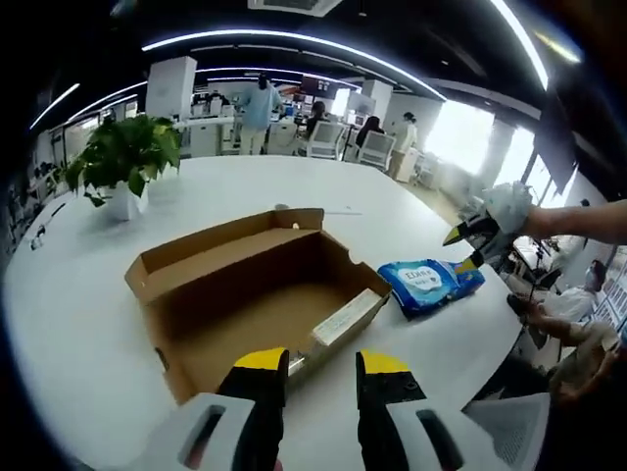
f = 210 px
Input: Can you tell how far the surface at (484, 338) is from the camera, in centimetres? Roughly is fine.
Output: The depth is 33 cm.
Input: Can you tell how far the brown cardboard shoe box seen at (257, 294) is from the camera, in centimetres? Roughly is fine.
Output: The depth is 32 cm.
Input: Can you tell how far the surface at (411, 96) is from the camera, in centimetres? Roughly is fine.
Output: The depth is 382 cm.
Input: Can you tell how far the white strip seen at (345, 318) is from the camera, in centimetres? Roughly is fine.
Output: The depth is 25 cm.
Input: Can you tell how far the blue wipes pack seen at (423, 285) is from the camera, in centimetres? Roughly is fine.
Output: The depth is 36 cm.
